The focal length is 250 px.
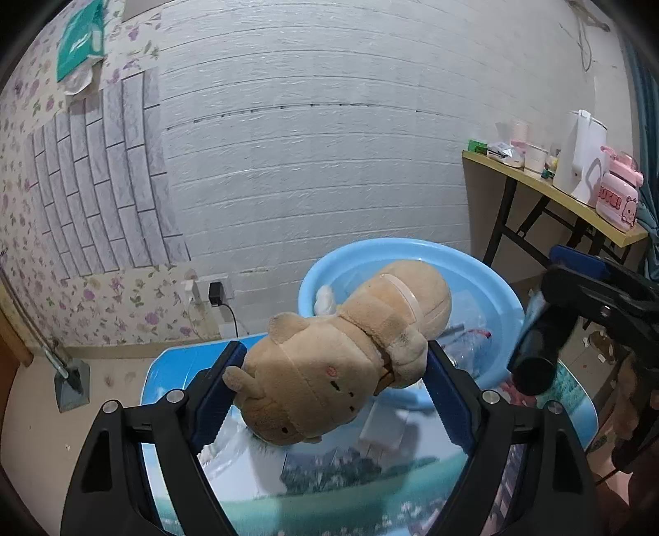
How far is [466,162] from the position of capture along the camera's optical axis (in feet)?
2.304

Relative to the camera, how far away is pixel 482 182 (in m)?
0.757

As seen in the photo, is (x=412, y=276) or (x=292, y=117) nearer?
(x=412, y=276)

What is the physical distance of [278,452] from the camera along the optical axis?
0.202 metres

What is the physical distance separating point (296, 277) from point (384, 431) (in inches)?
25.68

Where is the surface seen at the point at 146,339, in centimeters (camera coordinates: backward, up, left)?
(-82.8, -26.5, 77.1)

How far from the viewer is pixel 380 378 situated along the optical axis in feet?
0.301

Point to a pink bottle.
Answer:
(618, 198)

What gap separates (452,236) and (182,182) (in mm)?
919

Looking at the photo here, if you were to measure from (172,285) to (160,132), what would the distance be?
491mm

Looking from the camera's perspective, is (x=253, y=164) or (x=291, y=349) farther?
(x=253, y=164)

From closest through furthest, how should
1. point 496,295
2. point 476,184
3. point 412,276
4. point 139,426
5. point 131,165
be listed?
point 139,426, point 412,276, point 496,295, point 131,165, point 476,184

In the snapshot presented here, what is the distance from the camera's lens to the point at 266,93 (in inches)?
19.10

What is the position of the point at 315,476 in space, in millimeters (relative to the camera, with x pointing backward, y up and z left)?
(-181, -187, 14)

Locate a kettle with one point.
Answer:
(579, 154)

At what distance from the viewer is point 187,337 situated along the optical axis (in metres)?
0.870

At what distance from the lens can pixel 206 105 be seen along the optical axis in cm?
46.1

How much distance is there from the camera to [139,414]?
5.6 centimetres

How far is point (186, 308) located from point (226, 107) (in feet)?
2.174
